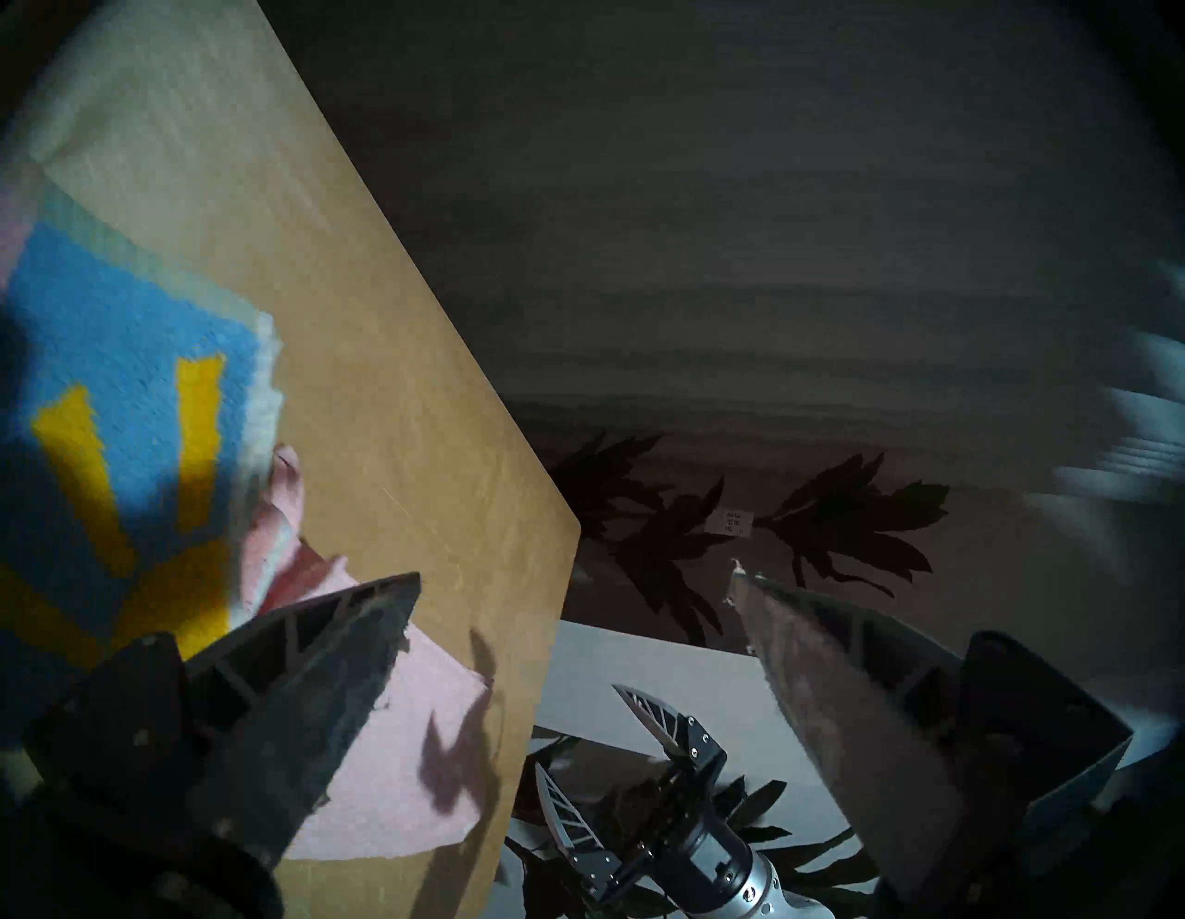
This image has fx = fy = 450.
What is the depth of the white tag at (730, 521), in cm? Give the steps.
True size ≈ 12.0 cm
Endpoints: (707, 518), (751, 525)
Size in pixels = √((751 - 707)² + (525 - 518)²) = 45 px
Depth = focal length · true size / size in pixels = 450 · 12.0 / 45 = 120.0 cm
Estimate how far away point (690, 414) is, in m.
1.256
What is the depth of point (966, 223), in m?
0.624
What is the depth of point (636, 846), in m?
0.287
